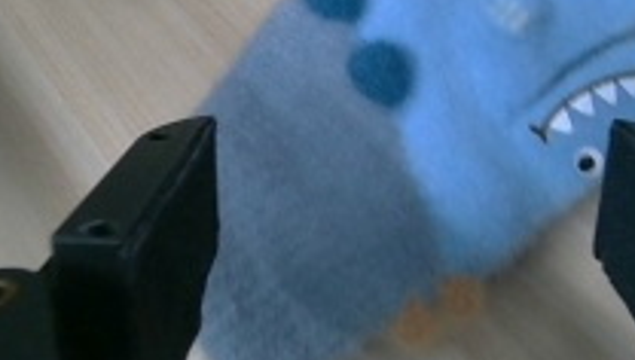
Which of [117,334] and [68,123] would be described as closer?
[117,334]

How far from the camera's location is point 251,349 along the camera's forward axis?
0.400 feet

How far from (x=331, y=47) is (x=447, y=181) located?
3.6 cm

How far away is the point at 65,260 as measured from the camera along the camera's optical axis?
0.221 ft

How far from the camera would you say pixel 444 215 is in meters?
0.128

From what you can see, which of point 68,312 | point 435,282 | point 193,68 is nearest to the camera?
point 68,312

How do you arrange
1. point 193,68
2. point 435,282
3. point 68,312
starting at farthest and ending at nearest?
1. point 193,68
2. point 435,282
3. point 68,312

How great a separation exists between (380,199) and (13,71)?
120mm

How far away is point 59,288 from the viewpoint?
6.8cm

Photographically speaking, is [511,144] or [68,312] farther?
[511,144]

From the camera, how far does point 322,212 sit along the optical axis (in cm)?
12.9

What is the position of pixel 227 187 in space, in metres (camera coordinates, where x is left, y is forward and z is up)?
(0.018, 0.133, -0.001)

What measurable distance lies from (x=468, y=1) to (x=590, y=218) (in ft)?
0.170

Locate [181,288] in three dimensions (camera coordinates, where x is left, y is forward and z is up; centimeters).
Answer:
(1.7, 8.4, -1.3)

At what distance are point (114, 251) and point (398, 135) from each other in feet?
0.248

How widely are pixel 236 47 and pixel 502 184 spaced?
0.258ft

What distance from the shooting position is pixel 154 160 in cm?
8.5

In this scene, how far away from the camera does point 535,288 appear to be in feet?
0.449

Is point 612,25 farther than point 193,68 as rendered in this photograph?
No

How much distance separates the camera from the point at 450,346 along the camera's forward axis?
13.9 cm

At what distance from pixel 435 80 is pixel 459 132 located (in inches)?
0.45

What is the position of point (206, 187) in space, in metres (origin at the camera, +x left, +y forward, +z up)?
(0.015, 0.092, -0.001)

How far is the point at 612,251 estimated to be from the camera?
96mm
